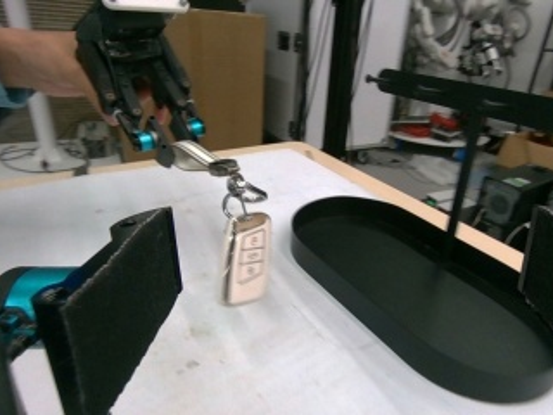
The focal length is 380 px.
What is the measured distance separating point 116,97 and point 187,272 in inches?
6.87

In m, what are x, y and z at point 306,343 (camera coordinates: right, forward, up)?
(0.025, 0.302, -0.110)

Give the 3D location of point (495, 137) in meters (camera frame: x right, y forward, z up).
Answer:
(1.845, 3.011, 0.591)

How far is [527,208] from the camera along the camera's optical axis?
4.910 ft

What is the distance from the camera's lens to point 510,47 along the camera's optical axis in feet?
9.649

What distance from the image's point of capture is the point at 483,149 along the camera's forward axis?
2.974 metres

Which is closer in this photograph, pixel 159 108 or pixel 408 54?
pixel 159 108

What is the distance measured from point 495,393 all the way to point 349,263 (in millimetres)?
183

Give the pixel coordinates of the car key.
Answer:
[246, 258]

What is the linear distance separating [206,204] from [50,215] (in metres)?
0.186

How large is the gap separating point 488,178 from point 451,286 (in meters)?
1.377

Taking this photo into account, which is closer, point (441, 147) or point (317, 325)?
point (317, 325)

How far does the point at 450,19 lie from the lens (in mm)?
2787

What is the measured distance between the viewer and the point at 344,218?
492 mm

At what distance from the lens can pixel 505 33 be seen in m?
2.888

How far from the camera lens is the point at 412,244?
1.433ft

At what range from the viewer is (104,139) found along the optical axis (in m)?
2.353

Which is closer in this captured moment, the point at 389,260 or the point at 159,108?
the point at 159,108
